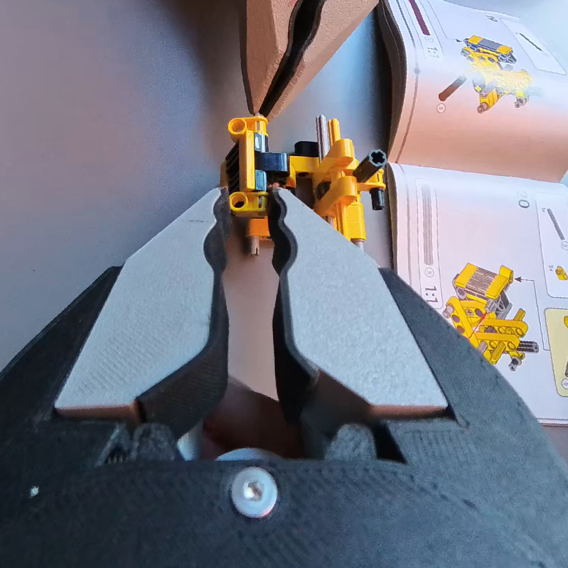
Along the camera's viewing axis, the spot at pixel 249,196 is 14.1 cm out.
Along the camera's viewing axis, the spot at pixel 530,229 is 20.6 cm out.
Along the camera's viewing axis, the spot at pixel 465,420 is 6.9 cm out.
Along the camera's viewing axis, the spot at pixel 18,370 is 6.8 cm out.
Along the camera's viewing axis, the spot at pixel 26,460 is 5.8 cm out.
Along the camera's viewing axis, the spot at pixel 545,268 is 20.4 cm out.
